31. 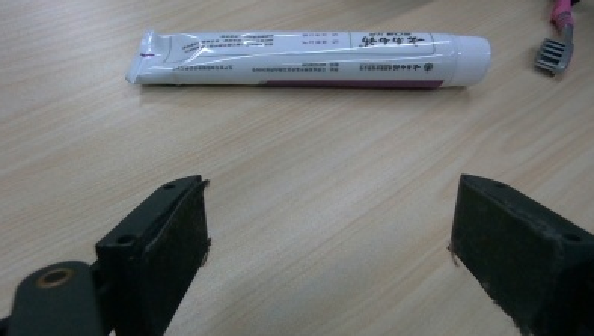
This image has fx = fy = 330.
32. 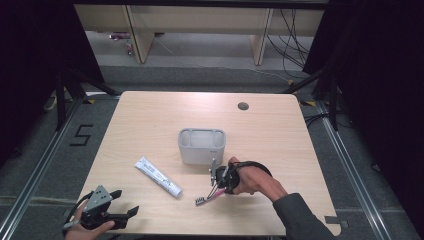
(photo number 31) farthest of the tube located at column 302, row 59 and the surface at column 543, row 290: the tube located at column 302, row 59
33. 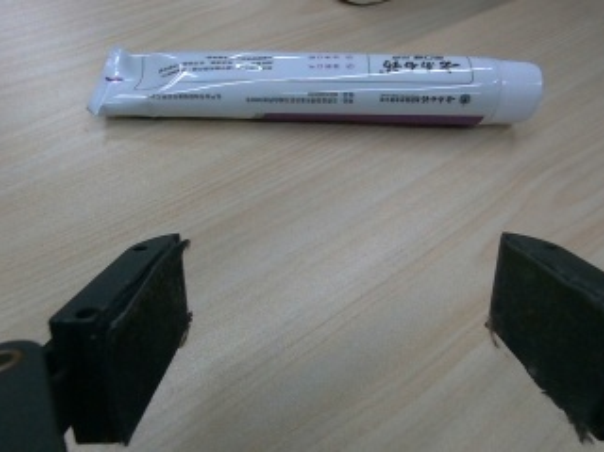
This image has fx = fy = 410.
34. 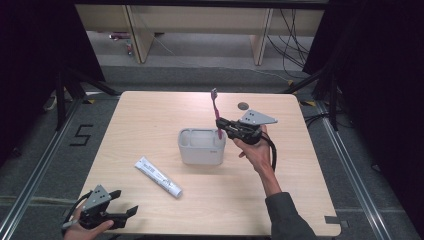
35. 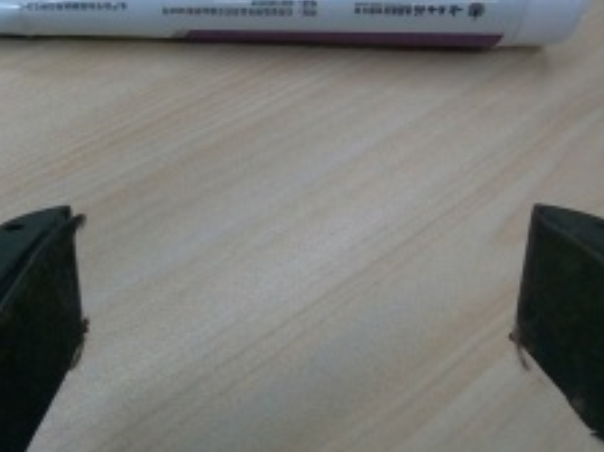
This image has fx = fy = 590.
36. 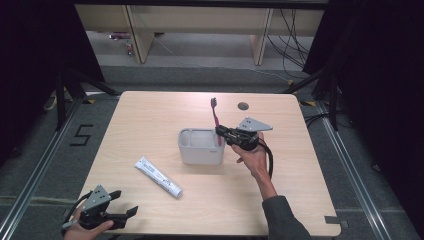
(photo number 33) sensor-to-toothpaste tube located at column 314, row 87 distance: 177 millimeters
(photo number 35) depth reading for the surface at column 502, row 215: 167 millimeters
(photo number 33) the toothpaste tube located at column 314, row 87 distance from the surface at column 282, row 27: 84 millimeters
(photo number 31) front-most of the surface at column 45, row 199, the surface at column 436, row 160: the surface at column 45, row 199
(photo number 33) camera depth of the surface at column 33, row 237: 146 millimeters
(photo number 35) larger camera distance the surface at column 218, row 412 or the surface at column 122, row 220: the surface at column 122, row 220
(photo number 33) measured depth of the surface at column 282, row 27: 237 millimeters
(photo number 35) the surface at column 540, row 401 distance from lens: 140 millimeters
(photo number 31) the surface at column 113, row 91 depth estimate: 182 millimeters
